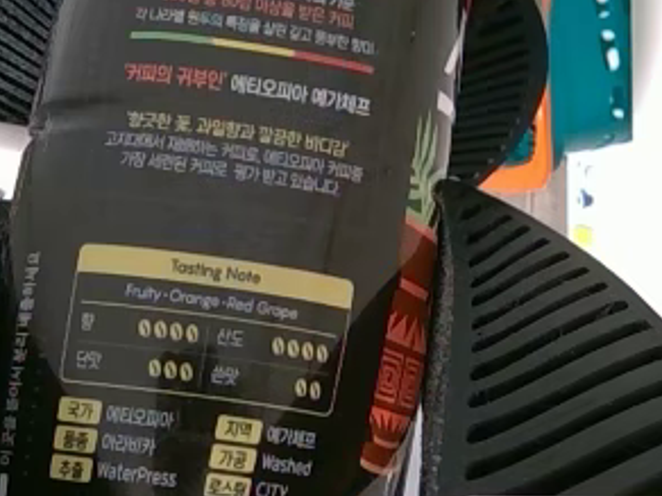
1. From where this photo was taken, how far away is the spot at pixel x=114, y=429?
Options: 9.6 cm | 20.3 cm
9.6 cm
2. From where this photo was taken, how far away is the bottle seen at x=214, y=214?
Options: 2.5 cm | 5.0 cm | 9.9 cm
9.9 cm
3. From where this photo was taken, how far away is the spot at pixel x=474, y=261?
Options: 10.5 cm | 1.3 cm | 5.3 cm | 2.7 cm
10.5 cm
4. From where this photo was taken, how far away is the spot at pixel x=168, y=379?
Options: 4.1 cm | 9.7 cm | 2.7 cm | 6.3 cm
9.7 cm
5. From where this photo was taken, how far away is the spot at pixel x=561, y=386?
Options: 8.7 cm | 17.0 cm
8.7 cm
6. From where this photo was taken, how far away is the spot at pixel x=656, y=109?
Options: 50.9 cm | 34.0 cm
50.9 cm
